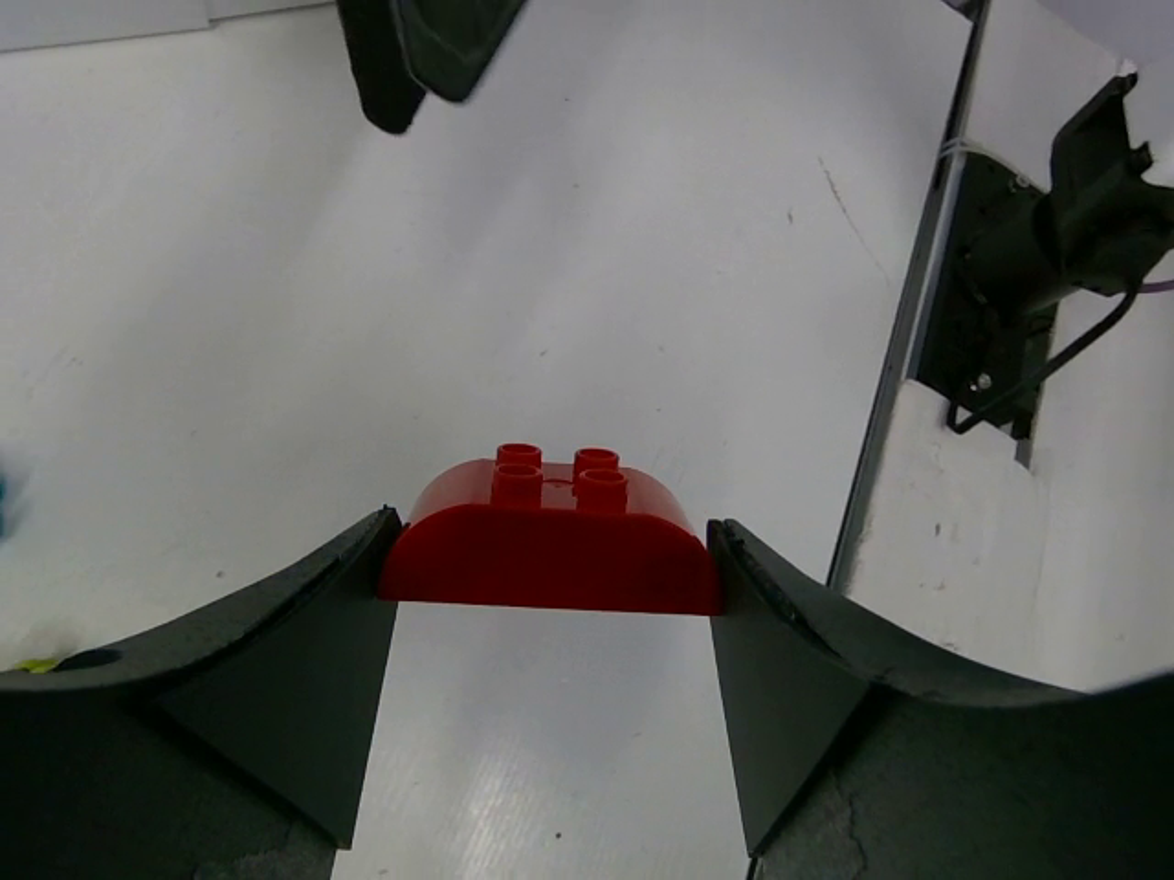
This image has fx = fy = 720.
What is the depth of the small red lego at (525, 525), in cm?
12.7
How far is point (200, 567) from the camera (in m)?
0.303
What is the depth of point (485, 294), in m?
0.375
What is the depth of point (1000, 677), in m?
0.071
